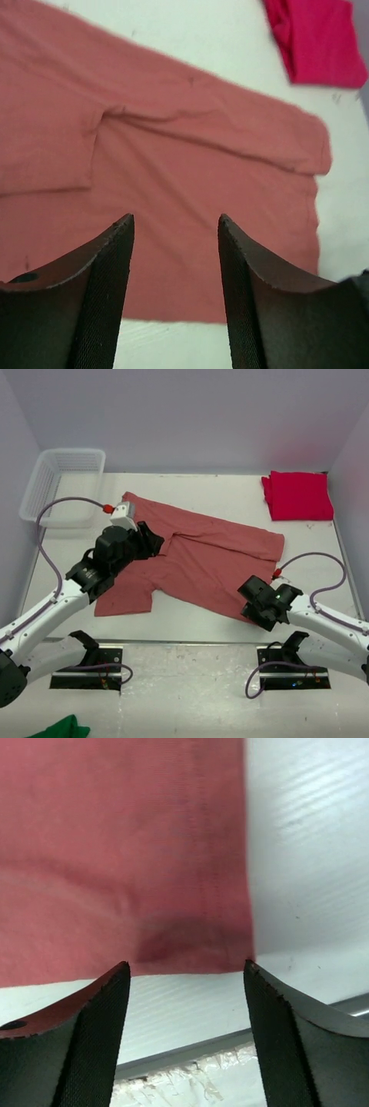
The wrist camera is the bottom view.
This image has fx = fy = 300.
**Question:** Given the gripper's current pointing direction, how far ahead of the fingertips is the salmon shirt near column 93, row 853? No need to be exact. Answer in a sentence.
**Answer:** The fingertips would draw level with the salmon shirt near column 93, row 853 after a forward move of 0.03 m.

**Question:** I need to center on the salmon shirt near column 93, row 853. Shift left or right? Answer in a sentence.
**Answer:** To bring the tool in line with the salmon shirt near column 93, row 853, nudge it left.

